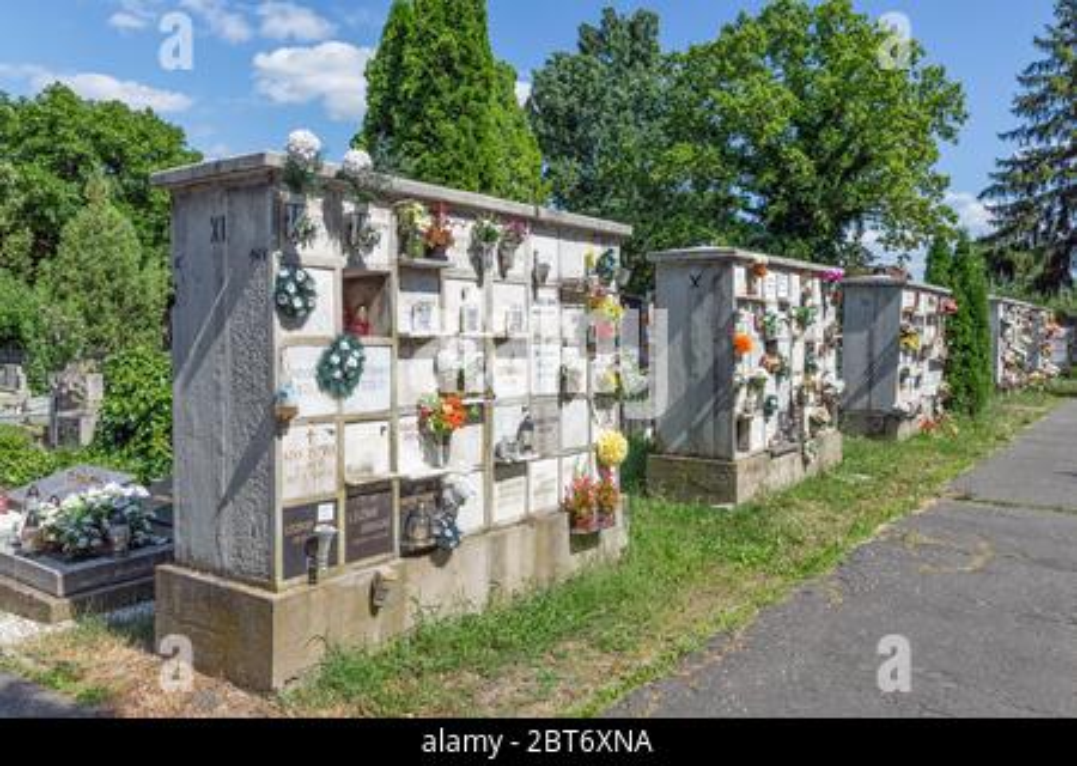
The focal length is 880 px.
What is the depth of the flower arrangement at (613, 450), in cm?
620.3
